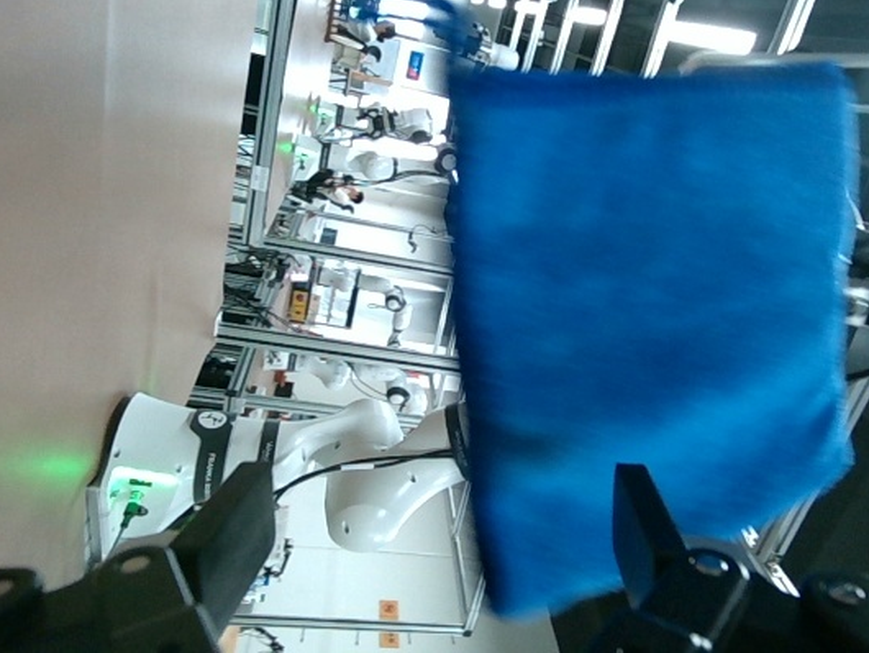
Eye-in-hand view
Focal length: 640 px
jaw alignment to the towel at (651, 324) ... Right 7.2 centimeters and up 3.5 centimeters.
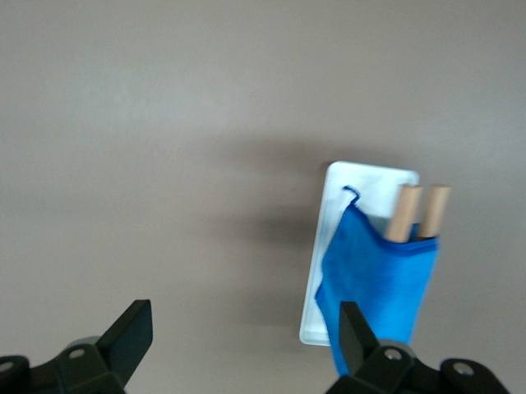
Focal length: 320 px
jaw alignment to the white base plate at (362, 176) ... Right 12.4 centimeters and up 7.2 centimeters.
